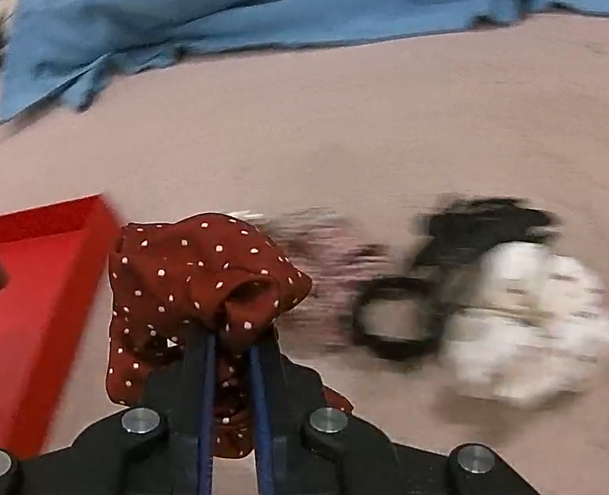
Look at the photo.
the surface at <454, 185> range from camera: 30.4 cm
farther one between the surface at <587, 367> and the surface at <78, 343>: the surface at <78, 343>
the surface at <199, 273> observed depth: 11.6 cm
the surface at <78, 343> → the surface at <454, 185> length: 27.6 cm
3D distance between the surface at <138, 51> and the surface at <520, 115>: 49.6 cm
